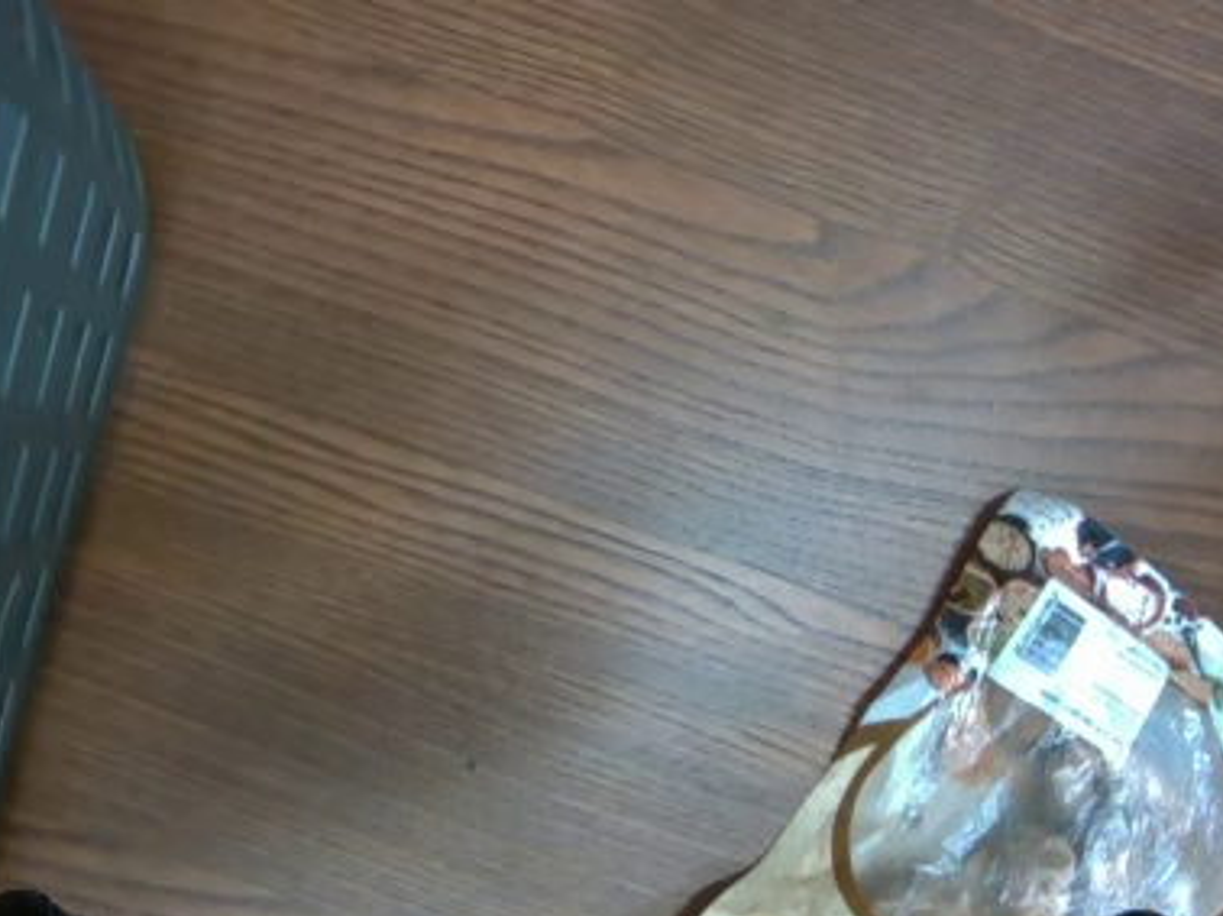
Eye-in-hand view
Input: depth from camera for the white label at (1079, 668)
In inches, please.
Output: 13.6 in
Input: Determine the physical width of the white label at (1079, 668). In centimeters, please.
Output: 4.9 cm
